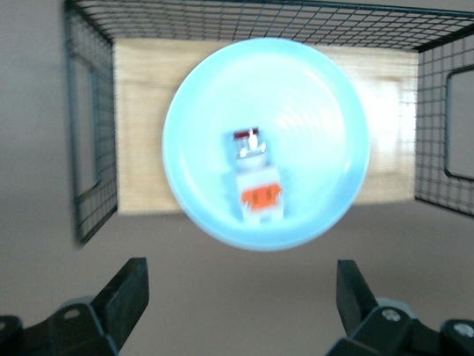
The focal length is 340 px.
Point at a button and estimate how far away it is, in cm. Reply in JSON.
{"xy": [254, 175], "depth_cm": 28.4}
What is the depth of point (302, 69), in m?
0.309
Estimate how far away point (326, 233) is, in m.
0.502
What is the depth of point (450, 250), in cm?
54.0
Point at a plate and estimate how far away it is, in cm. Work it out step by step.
Location: (313, 131)
Edges: (265, 39), (265, 250)
Apparent span = 250 - 39 = 211 px
True span ≈ 18.2 cm
Distance from the camera = focal length × true span / apparent span = 340 × 18.2 / 211 = 29.3 cm
